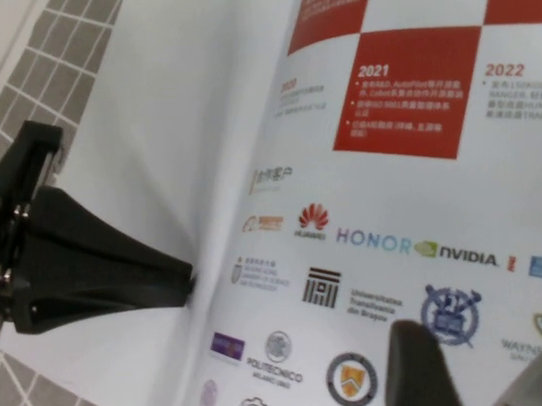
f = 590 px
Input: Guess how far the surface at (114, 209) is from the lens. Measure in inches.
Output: The surface at (114, 209) sits about 13.7 inches away.
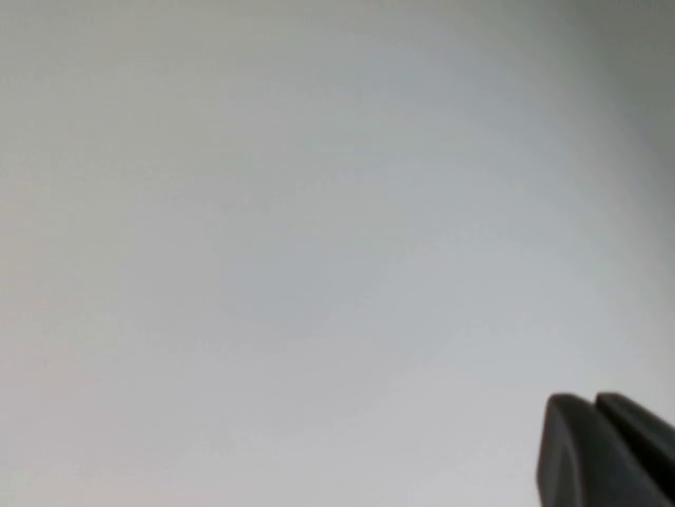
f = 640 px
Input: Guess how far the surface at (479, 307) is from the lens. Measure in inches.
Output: The surface at (479, 307) sits about 22.7 inches away.
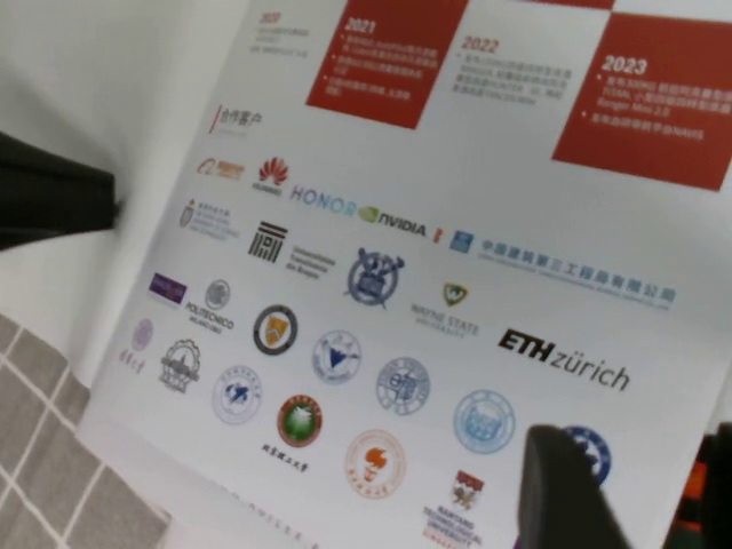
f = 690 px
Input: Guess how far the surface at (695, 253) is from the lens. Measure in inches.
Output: The surface at (695, 253) sits about 6.6 inches away.
